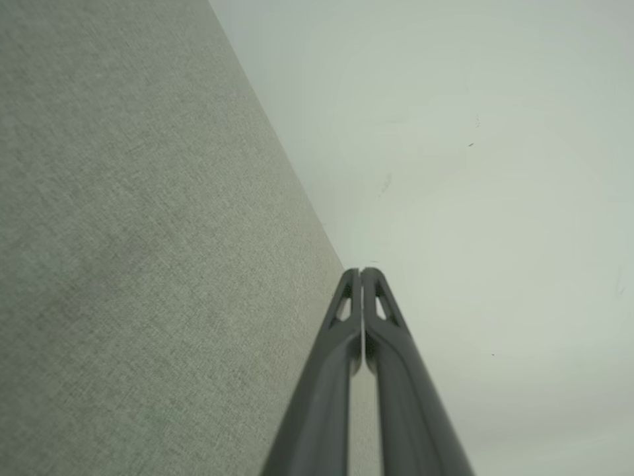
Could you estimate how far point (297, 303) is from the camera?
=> 28.3 cm
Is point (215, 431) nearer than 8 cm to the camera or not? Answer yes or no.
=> no
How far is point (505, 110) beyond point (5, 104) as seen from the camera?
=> 29.6 cm
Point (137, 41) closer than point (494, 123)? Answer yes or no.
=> yes
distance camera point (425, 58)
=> 43.4 cm
